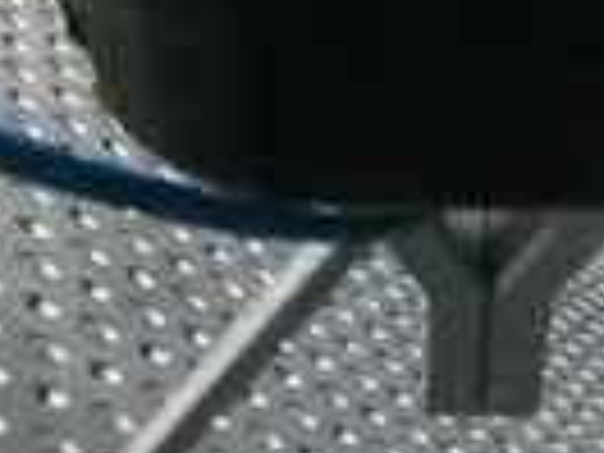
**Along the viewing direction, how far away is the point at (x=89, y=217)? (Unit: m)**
around 0.342 metres

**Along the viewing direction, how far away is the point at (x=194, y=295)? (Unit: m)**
around 0.346 metres

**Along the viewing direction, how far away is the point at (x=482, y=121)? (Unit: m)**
around 0.087 metres

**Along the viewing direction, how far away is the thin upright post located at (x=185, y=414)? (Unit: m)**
around 0.225 metres

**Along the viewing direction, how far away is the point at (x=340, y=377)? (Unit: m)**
around 0.363 metres

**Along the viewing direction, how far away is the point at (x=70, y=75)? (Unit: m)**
around 0.398 metres

